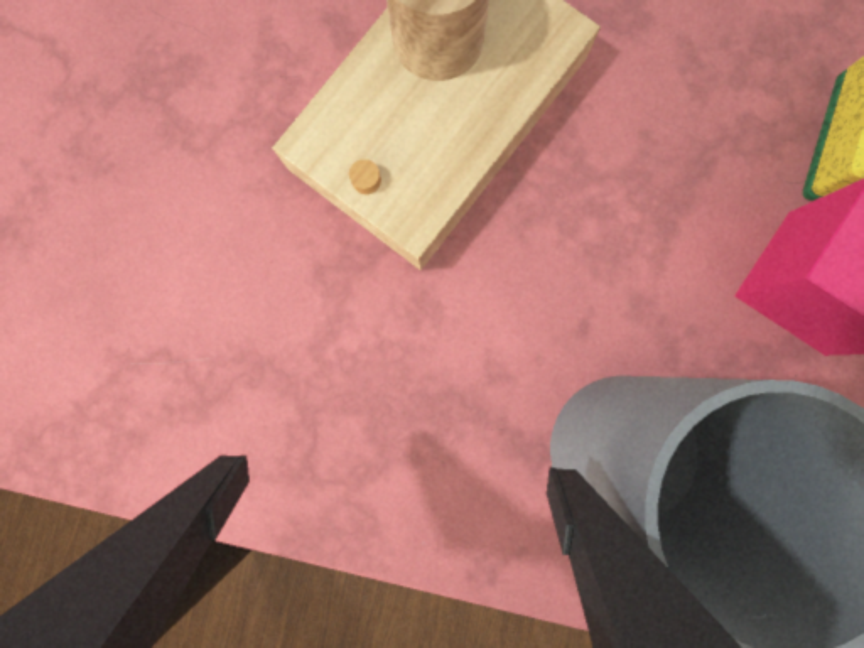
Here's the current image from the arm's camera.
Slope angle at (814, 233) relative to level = 90°
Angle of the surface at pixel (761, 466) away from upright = 0°
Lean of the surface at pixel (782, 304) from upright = 0°
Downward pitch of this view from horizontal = 85°
